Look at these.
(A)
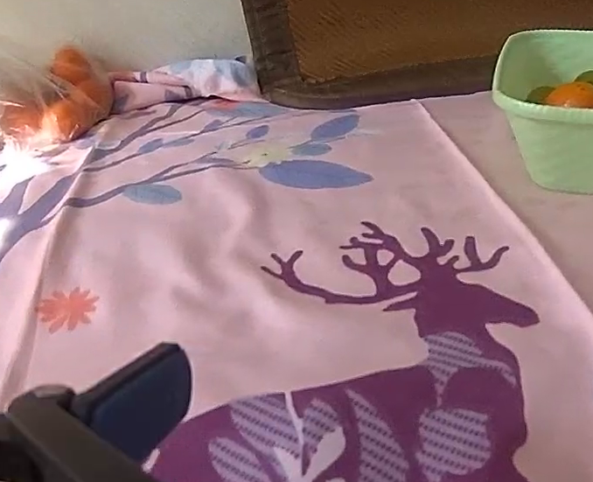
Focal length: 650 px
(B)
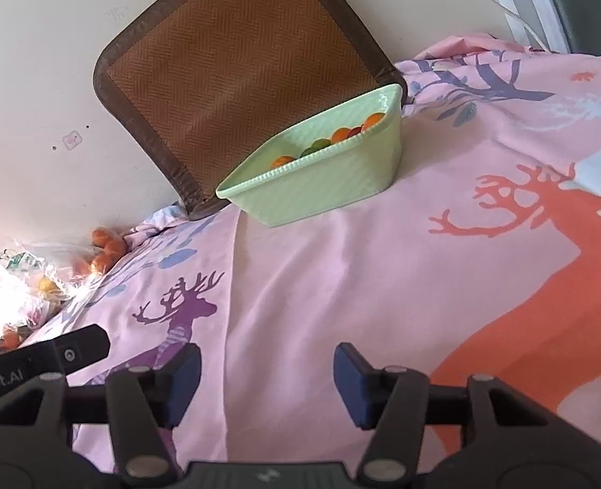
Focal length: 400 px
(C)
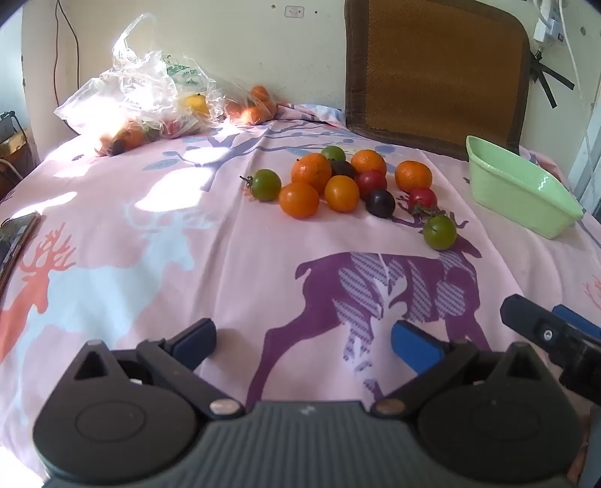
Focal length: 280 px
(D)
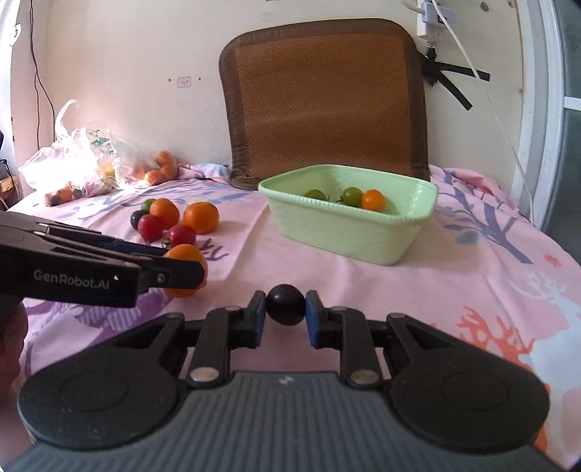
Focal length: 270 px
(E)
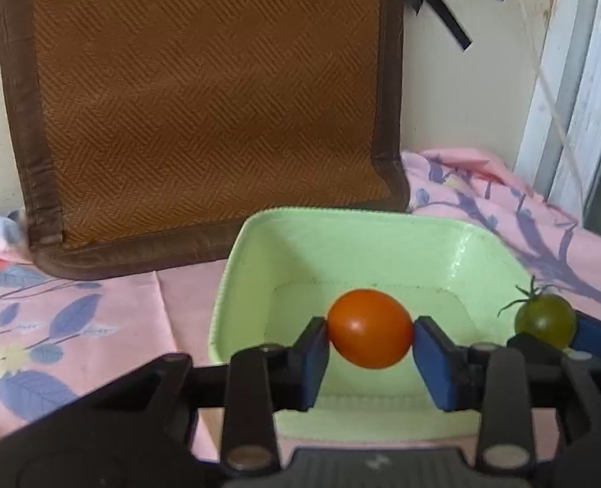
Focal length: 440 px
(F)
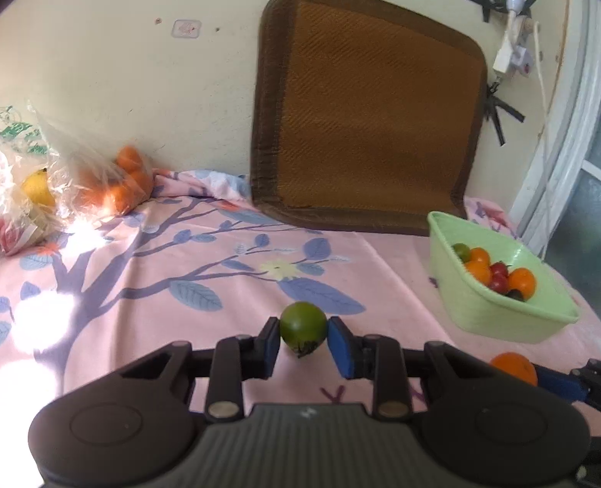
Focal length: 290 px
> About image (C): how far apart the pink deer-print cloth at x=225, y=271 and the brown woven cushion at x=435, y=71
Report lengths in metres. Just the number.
0.496
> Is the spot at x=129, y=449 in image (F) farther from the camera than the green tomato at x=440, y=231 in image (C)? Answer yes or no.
no
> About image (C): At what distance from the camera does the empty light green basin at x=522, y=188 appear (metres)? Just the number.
0.227
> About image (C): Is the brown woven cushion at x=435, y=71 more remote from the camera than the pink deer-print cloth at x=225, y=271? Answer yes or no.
yes
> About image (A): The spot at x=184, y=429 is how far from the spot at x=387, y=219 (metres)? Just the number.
0.154
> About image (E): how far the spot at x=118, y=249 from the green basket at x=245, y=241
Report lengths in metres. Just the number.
0.133
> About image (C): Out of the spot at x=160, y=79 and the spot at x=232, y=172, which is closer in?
spot at x=232, y=172
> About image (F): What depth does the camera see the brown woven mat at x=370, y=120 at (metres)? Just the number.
0.361
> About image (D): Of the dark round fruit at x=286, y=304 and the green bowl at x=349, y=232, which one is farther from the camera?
green bowl
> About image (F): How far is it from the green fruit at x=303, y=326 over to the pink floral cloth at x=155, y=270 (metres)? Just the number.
0.132
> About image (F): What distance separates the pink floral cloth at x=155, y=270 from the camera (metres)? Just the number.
0.204
